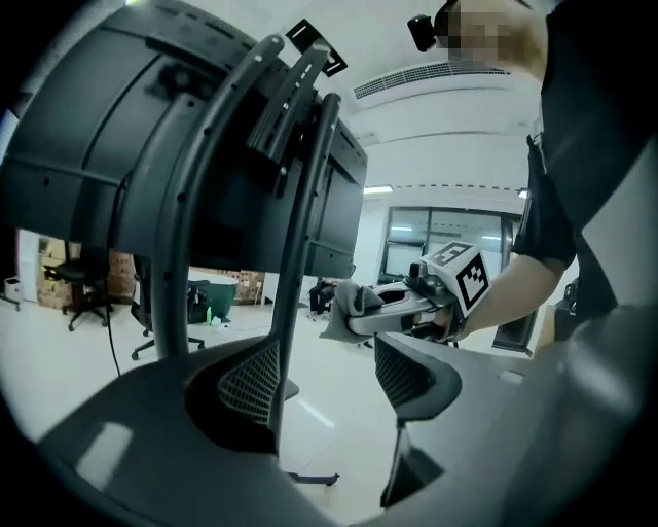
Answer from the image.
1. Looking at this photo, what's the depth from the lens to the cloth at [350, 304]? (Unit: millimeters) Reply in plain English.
The depth of the cloth at [350, 304] is 169 millimeters.
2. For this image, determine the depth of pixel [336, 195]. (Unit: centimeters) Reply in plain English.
In camera coordinates, pixel [336, 195] has a depth of 56.9 centimeters.
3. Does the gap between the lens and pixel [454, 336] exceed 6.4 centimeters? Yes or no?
yes
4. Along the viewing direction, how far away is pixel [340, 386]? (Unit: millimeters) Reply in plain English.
From the viewpoint of this photo, pixel [340, 386] is 1168 millimeters away.
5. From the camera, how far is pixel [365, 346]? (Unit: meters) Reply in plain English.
Along the camera's viewing axis, pixel [365, 346] is 2.001 meters out.
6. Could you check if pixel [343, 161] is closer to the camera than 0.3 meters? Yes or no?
no
